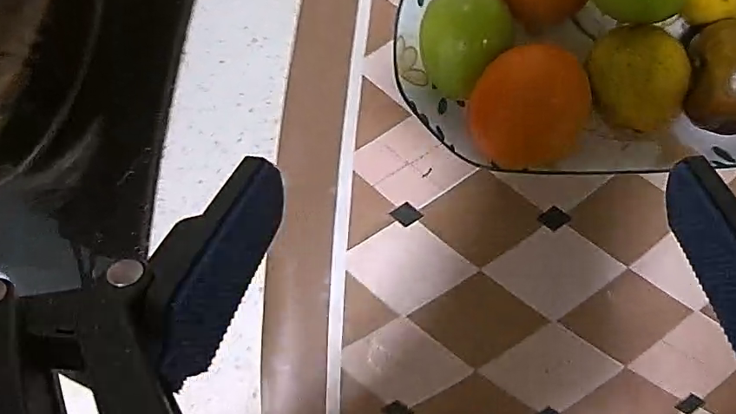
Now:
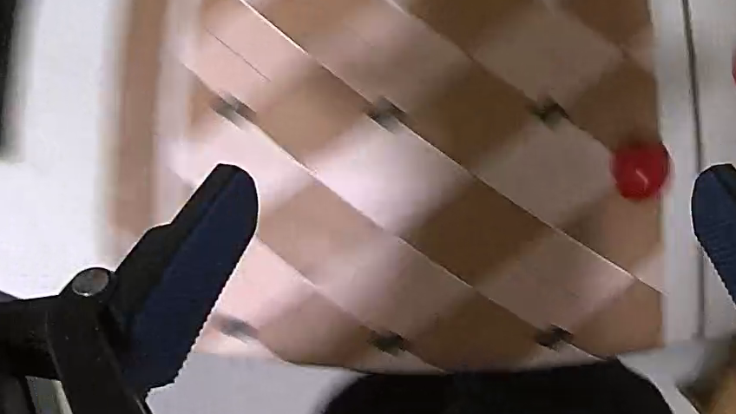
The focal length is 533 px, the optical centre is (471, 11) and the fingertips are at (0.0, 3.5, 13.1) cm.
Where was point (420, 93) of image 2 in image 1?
[580, 399]
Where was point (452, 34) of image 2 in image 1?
[616, 353]
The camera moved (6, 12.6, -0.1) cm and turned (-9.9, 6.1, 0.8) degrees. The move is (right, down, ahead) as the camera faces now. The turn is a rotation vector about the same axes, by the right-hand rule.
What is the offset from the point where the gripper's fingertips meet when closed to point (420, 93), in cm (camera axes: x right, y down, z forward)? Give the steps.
In image 1: (580, 399)
Lens distortion: too large to triangulate
Depth by eye ≈ 26.9 cm
Right of the camera = (x - centre x) × depth / focal length = (420 - 471) × 26.9 / 533 = -2.6 cm
Down from the camera = (y - centre y) × depth / focal length = (93 - 11) × 26.9 / 533 = 4.1 cm
From the fingertips = (right, down, depth) - fingertips = (-2.6, 4.1, 26.9) - (0.0, 3.5, 13.1) = (-2.6, 0.6, 13.8) cm
Between the fingers? no
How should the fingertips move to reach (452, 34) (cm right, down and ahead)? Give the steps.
In image 1: (616, 353)
Lens distortion: too large to triangulate
Depth by eye ≈ 27.8 cm
Right of the camera = (x - centre x) × depth / focal length = (452 - 471) × 27.8 / 533 = -1.0 cm
Down from the camera = (y - centre y) × depth / focal length = (34 - 11) × 27.8 / 533 = 1.2 cm
From the fingertips = (right, down, depth) - fingertips = (-1.0, 1.2, 27.8) - (0.0, 3.5, 13.1) = (-1.0, -2.3, 14.7) cm
Between the fingers? no
